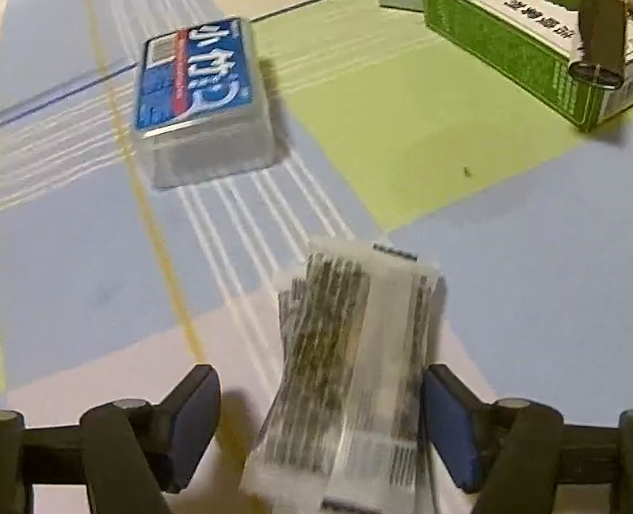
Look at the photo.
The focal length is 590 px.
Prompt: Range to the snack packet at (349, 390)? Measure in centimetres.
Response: Estimated at 15.2 cm.

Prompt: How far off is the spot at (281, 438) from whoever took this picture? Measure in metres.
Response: 0.144 m, roughly.

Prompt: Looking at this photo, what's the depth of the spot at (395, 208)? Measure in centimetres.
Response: The spot at (395, 208) sits about 21.9 cm away.

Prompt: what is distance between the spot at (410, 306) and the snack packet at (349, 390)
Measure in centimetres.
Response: Looks like 3.2 cm.

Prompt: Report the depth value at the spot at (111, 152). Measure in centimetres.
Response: Somewhere near 25.9 cm.

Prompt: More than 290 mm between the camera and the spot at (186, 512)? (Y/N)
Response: N.

